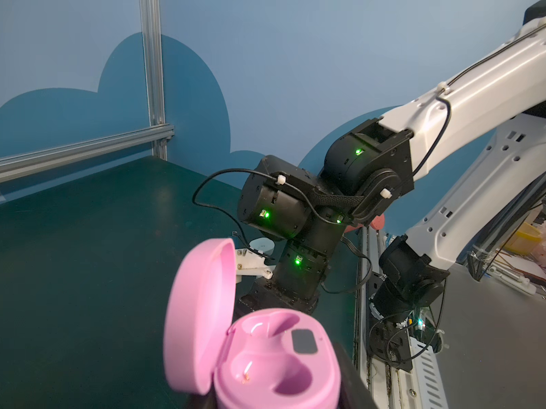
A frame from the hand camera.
Is the separation between the pink charging case at <267, 357> and the camera under 4 cm? Answer yes or no.
=> No
Is the separation between the spot at <319, 28> and the camera under 80 cm? Answer yes or no.
=> Yes
Is the separation between the spot at <47, 371> and the camera under 10 cm? Answer yes or no.
=> No
Is the separation between the spot at <475, 207> and the camera under 19 cm? Answer yes or no.
=> No
Is the separation between the spot at <254, 395> and the camera under 10 cm? Answer yes or no.
=> Yes
Is the separation between the spot at <148, 354> and the camera under 60 cm? Answer yes or no.
=> Yes
Camera-to-spot at <53, 189> range in centimeters? Tell me briefly.
=> Maybe 50.6 cm.
From where this photo was taken, how far away is the spot at <501, 184> in centimeters? Tell me briefly.
=> Depth: 28.3 cm.
